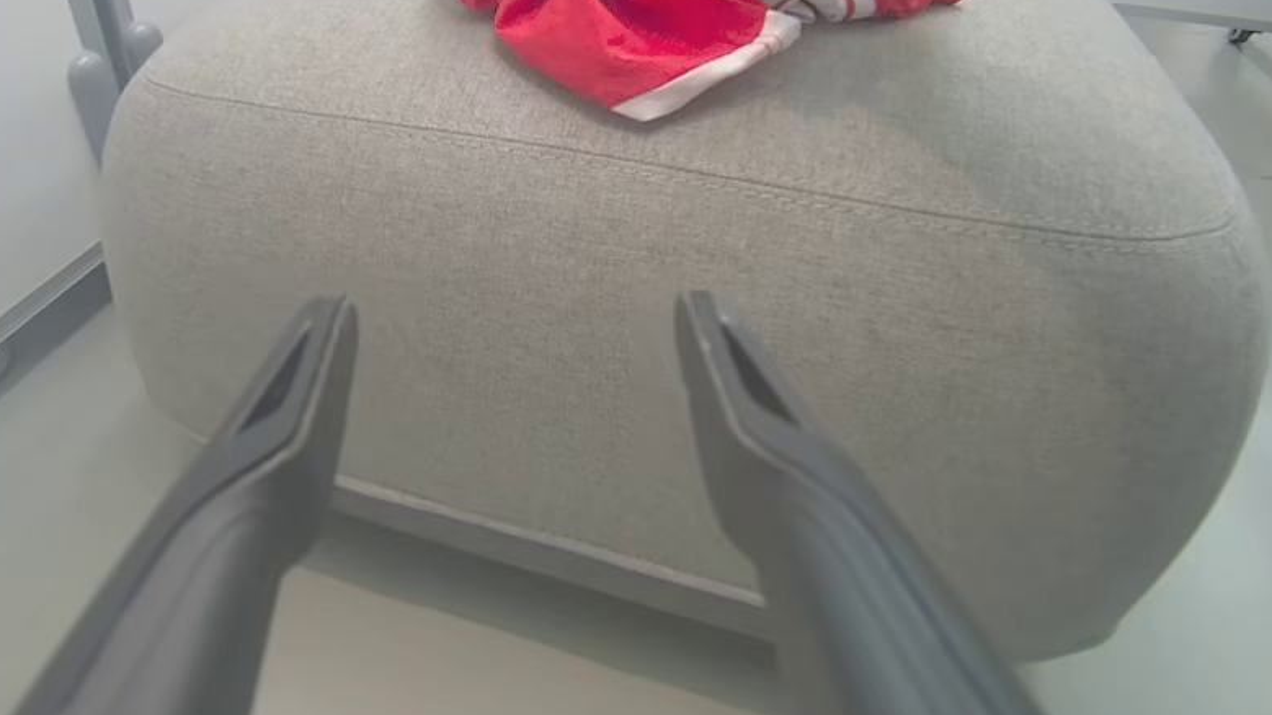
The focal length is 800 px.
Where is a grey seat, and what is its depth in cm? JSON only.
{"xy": [946, 190], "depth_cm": 30.6}
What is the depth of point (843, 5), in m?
0.362
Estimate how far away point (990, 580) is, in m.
0.350
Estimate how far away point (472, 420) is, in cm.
39.4
